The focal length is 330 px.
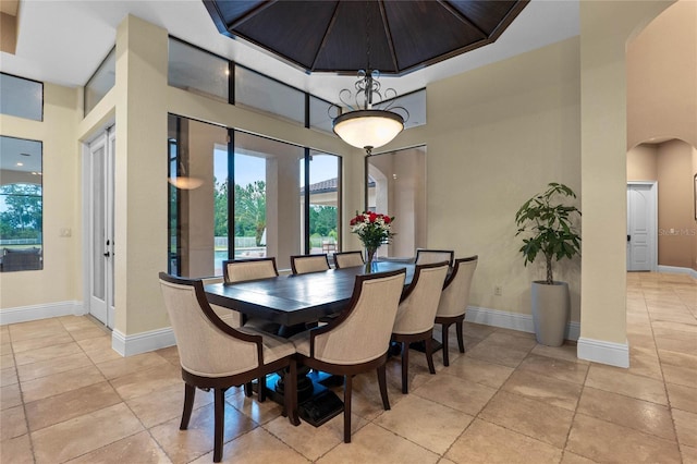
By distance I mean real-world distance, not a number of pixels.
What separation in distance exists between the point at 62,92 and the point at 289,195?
345 centimetres

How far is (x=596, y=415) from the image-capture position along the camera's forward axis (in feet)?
7.15

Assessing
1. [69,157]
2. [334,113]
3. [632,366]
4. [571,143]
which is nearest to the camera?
[632,366]

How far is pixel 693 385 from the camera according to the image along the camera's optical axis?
8.51ft

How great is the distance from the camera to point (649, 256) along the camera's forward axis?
8562mm

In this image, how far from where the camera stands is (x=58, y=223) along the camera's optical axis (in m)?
4.63

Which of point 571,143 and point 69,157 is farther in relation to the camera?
point 69,157

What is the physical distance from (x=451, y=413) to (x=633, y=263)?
31.1 ft

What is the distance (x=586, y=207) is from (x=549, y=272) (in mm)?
827

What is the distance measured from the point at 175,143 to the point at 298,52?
1946mm

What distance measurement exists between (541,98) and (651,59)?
11.2 feet

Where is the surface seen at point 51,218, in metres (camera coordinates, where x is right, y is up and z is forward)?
(-4.12, 0.19, 4.57)

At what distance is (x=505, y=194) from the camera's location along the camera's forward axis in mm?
4188

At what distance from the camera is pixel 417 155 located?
17.0ft

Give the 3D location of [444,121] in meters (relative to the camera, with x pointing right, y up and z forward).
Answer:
(1.38, 1.58, 4.71)

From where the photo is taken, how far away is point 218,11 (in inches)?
79.6

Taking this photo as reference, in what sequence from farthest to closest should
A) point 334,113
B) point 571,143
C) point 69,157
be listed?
point 334,113 > point 69,157 > point 571,143

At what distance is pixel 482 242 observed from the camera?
14.4 feet

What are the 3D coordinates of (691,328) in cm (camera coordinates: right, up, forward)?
(415, -117, 399)

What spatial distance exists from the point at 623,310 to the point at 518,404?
1511 mm

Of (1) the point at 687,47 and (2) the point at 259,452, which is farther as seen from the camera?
(1) the point at 687,47

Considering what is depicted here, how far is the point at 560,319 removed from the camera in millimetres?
3455

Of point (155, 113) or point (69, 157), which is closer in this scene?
point (155, 113)
